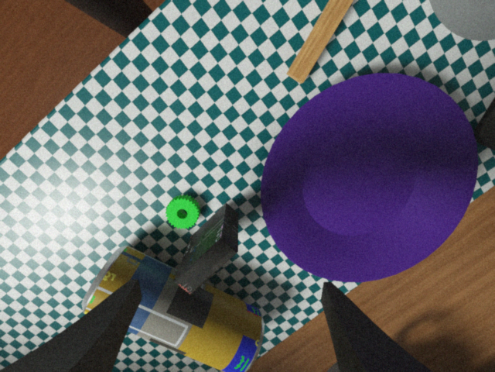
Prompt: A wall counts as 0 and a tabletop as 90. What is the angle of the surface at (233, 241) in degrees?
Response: 0 degrees

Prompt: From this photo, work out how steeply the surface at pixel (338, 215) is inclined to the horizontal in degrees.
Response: 0 degrees

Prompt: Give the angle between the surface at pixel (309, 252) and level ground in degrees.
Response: 26 degrees

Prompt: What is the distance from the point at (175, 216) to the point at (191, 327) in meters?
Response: 0.08 m

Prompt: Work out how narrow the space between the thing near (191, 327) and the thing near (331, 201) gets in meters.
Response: 0.05 m

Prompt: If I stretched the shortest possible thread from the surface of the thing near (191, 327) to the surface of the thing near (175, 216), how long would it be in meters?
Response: 0.03 m

